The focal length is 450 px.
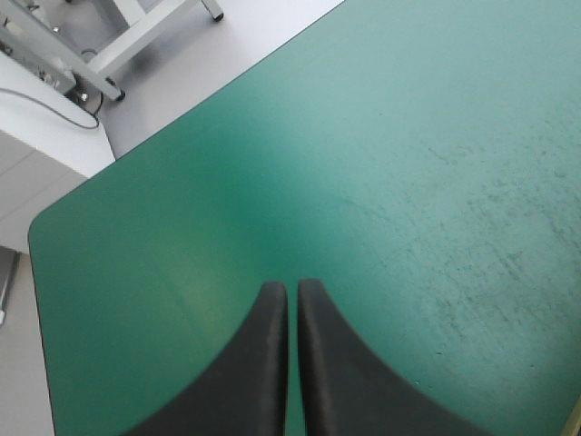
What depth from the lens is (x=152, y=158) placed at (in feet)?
2.024

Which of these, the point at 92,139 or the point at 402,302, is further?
the point at 92,139

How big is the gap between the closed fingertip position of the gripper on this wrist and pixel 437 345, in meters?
0.313

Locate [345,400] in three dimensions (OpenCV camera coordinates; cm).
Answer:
(0.9, 3.0, 6.6)

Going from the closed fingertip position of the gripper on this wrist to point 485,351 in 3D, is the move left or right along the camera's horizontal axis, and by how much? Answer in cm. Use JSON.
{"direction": "right", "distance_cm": 16.2}

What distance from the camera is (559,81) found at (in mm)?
444

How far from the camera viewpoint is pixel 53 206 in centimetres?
65.3

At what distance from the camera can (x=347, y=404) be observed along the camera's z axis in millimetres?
65

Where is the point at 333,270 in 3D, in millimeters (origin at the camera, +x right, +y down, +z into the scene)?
(47, 75, 451)

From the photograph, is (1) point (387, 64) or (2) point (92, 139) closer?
(1) point (387, 64)

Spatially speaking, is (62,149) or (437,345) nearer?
(437,345)

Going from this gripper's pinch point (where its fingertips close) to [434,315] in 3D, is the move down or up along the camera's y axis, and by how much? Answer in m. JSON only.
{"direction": "down", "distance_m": 0.075}

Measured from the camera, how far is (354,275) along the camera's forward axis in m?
0.441

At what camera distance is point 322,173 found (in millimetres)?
504

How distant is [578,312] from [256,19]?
1594 millimetres

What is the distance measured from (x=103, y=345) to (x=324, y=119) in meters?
0.366

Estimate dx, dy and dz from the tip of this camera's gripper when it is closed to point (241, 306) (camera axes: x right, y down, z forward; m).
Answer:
(-0.049, 0.086, 0.354)

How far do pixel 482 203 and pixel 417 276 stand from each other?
93 mm

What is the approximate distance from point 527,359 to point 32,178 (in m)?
1.343

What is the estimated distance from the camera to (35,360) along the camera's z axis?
5.206 ft

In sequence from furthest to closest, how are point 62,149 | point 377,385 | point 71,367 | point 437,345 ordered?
point 62,149 → point 71,367 → point 437,345 → point 377,385

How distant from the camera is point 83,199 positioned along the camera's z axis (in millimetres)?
635

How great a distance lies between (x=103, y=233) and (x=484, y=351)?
46.7cm

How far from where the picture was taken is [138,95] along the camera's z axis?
1807 mm

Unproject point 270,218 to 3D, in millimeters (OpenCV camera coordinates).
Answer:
(-18, 26, 505)

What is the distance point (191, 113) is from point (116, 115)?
4.334ft

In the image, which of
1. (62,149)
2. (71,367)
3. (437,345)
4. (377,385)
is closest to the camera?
(377,385)
